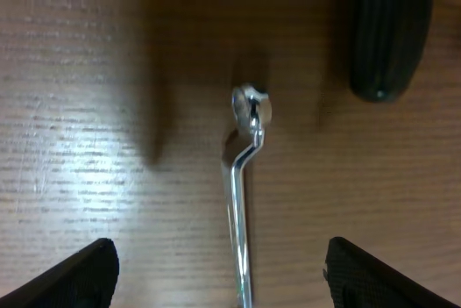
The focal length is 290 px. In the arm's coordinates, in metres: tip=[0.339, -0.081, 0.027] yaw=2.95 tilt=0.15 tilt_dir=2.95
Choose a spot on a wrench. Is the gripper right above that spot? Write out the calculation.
Wrench: pixel (240, 218)
Where the gripper would land: (204, 196)
Gap right in the image ≈ 0.017 m
Gap up in the image ≈ -0.012 m
Image right, in the arm's axes = (cos(yaw), sin(yaw)) = (cos(2.95), sin(2.95)) = (-0.982, 0.190)
Image up, in the arm's axes = (-sin(yaw), cos(yaw)) = (-0.190, -0.982)
Move = gap right × image right + gap up × image up = 0.017 × (-0.982, 0.190) + (-0.012) × (-0.190, -0.982) = (-0.014, 0.015) m
New position = tip + move = (0.339, -0.081) + (-0.014, 0.015) = (0.325, -0.066) m
Distance to move = √((-0.014)² + 0.015²) = 0.021 m
Lined up (within 0.02 m)? 0.021 ≥ 0.02, so no
